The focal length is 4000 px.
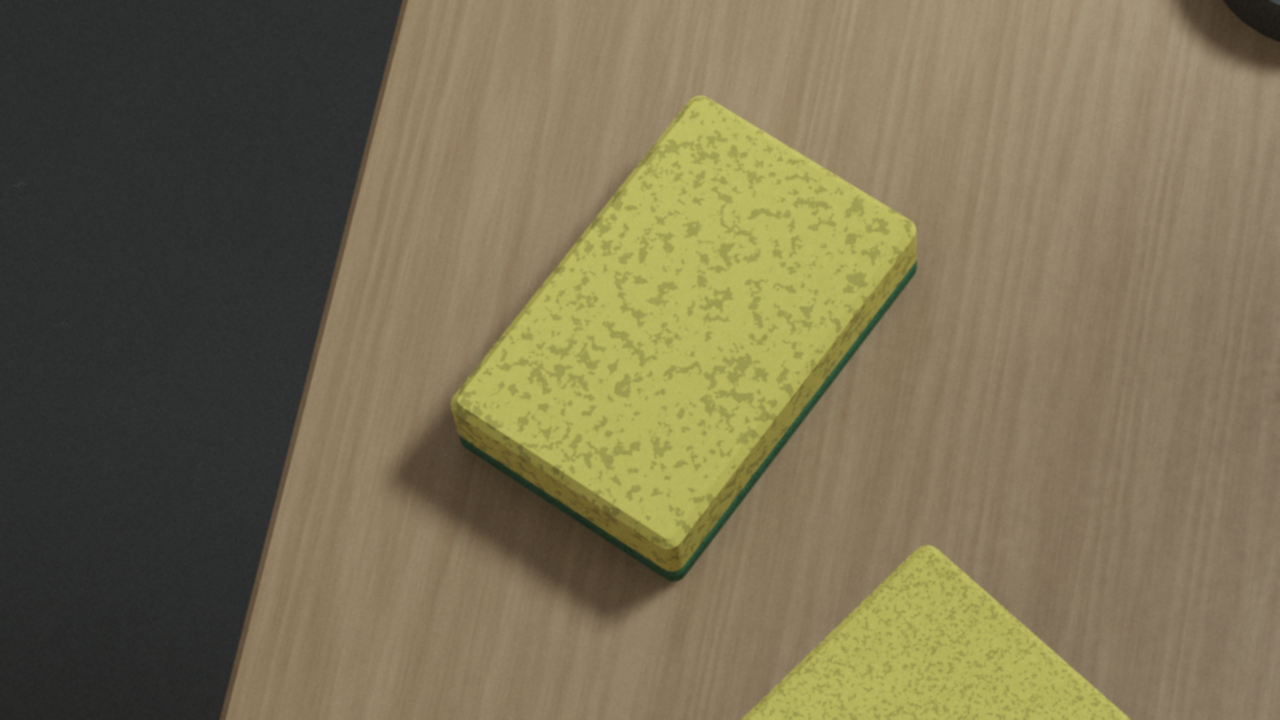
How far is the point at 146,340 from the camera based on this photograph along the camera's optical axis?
2018 mm

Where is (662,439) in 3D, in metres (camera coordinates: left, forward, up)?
(-0.006, 1.006, -0.020)

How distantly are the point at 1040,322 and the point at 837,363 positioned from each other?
0.181ft

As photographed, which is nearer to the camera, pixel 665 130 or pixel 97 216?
pixel 665 130

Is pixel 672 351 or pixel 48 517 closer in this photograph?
pixel 672 351

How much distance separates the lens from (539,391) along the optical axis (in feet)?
3.33

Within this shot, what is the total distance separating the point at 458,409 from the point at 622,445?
4.3 cm

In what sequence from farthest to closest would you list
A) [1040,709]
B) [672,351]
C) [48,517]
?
[48,517], [672,351], [1040,709]

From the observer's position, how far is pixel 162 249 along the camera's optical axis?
6.688 ft

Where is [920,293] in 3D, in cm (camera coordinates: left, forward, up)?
(-7.3, 104.5, 1.7)

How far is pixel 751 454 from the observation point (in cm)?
100.7

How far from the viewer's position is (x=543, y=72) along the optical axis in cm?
108.1

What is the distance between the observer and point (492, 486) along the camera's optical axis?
40.60 inches

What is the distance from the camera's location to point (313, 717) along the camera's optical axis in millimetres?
1008

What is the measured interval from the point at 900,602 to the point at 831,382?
87mm

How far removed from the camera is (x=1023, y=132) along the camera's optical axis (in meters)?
1.06

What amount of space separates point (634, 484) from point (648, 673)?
0.158ft
